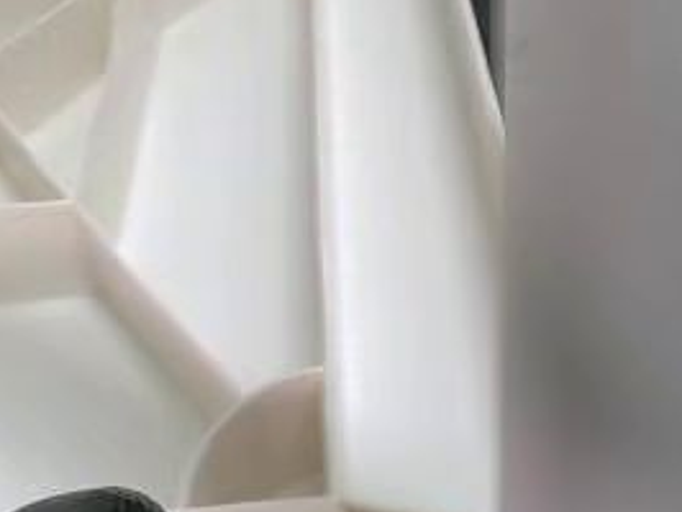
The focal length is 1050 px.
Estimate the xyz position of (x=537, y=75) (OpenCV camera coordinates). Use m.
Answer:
(0.016, -0.014, 0.084)

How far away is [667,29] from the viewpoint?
0.08m

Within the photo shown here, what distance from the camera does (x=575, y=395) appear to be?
95 millimetres

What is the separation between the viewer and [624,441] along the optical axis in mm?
94

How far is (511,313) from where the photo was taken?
99mm

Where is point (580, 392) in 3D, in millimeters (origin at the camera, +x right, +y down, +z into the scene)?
(22, 13, 94)

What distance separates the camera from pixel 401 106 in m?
0.25

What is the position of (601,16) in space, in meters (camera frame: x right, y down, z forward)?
(0.019, -0.017, 0.078)

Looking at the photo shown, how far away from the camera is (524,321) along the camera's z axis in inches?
3.79

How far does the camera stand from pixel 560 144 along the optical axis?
0.09 meters

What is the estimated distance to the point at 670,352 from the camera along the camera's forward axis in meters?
0.09

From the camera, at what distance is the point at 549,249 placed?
0.09 meters
